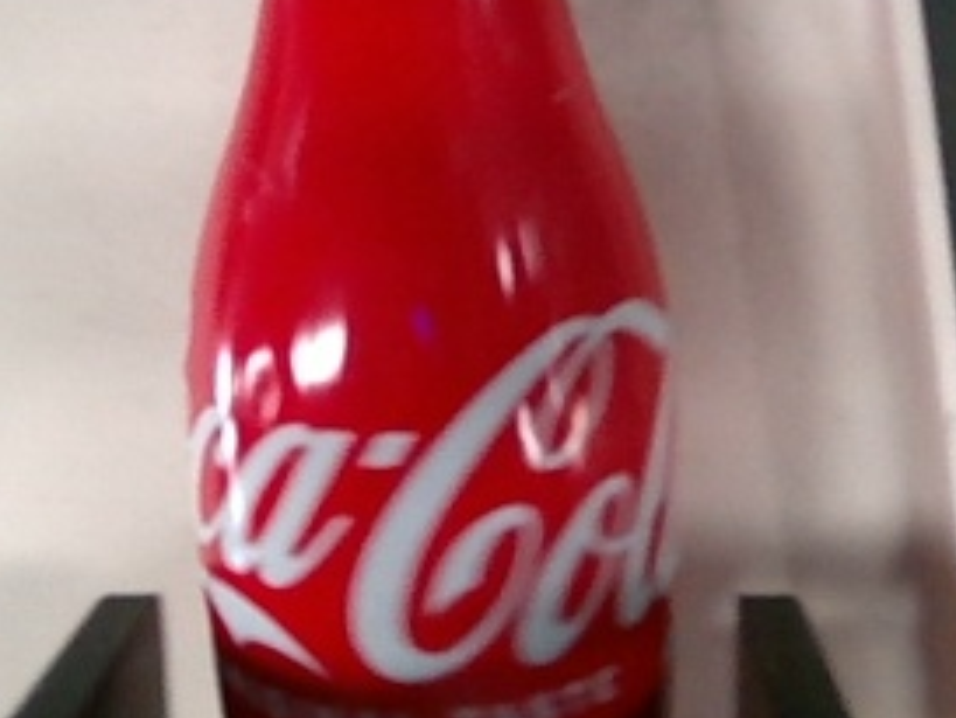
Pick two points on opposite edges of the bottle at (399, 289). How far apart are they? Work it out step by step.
True size ≈ 4.7 cm
Endpoints: (193, 292), (659, 286)
Size in the image = √((659 − 193)² + (292 − 286)²) = 466 px
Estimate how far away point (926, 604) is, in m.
0.172
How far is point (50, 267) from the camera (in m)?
0.196
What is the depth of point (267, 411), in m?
0.126
